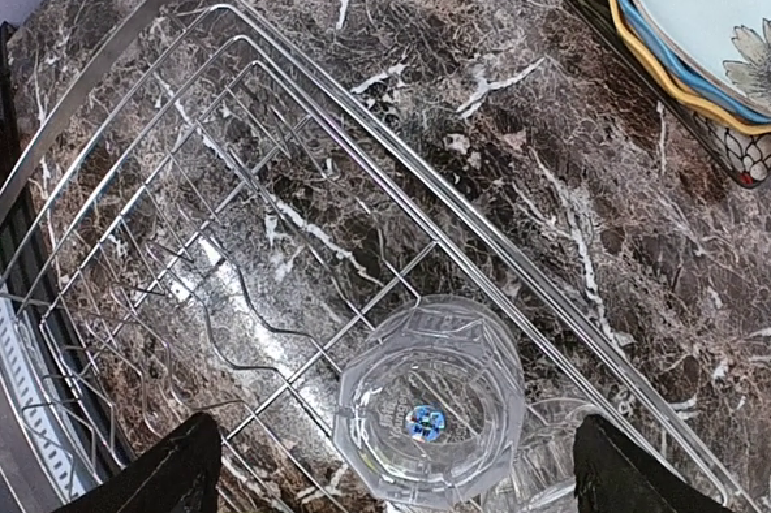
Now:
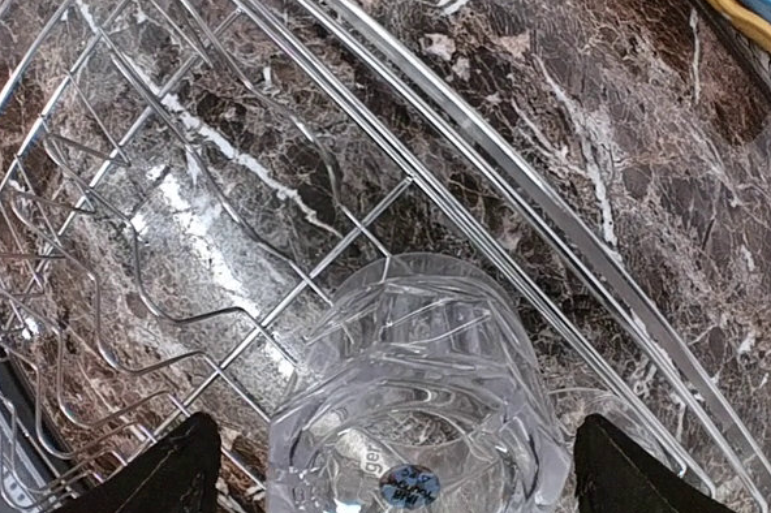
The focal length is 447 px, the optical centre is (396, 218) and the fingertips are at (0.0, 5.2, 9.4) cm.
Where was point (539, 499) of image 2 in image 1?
[505, 433]
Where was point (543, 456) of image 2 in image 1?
[510, 402]
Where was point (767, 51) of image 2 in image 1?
[723, 124]
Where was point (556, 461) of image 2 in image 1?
[517, 405]
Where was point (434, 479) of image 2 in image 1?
[441, 418]
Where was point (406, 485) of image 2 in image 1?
[423, 421]
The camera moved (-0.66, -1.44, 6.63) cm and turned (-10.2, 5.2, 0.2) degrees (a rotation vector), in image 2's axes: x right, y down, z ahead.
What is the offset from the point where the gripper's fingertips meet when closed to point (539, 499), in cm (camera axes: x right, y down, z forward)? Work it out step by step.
Match in image 1: (505, 433)
Lens distortion: too large to triangulate
Depth ≈ 8.1 cm
Right of the camera ≈ 3.1 cm
Down from the camera ≈ 6.1 cm
Offset = (right, down, depth) − fingertips = (3.1, 6.1, 8.1) − (0.0, 5.2, 9.4) = (3.1, 0.9, -1.3) cm
Between the fingers? maybe
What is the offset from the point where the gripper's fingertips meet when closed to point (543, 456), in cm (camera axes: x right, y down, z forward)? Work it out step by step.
Match in image 1: (510, 402)
Lens distortion: too large to triangulate
Depth ≈ 8.0 cm
Right of the camera ≈ 3.0 cm
Down from the camera ≈ 4.9 cm
Offset = (right, down, depth) − fingertips = (3.0, 4.9, 8.0) − (0.0, 5.2, 9.4) = (3.0, -0.3, -1.4) cm
Between the fingers? maybe
